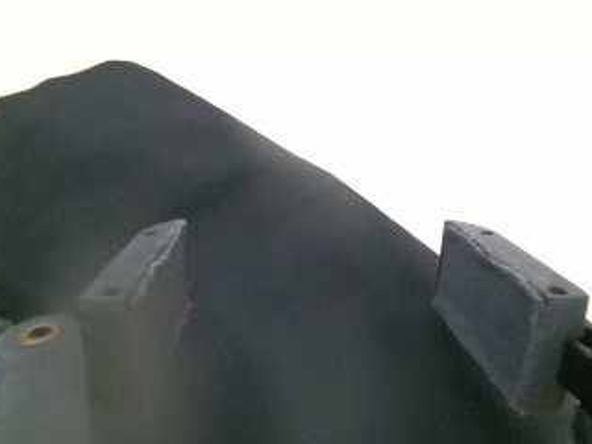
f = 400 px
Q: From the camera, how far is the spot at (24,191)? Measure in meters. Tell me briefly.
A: Approximately 0.183 meters.
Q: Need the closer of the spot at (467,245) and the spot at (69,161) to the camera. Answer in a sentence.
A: The spot at (467,245) is closer to the camera.
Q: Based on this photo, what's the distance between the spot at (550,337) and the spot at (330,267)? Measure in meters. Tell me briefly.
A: Roughly 0.093 meters.
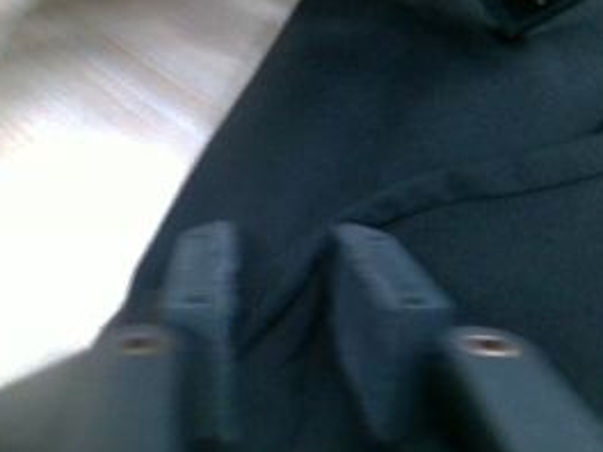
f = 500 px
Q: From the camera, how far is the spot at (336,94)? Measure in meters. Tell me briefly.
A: Approximately 0.125 meters.
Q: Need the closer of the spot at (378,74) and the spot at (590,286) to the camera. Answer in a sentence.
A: The spot at (590,286) is closer to the camera.
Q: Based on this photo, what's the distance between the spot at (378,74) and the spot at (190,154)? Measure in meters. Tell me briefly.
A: Roughly 0.052 meters.
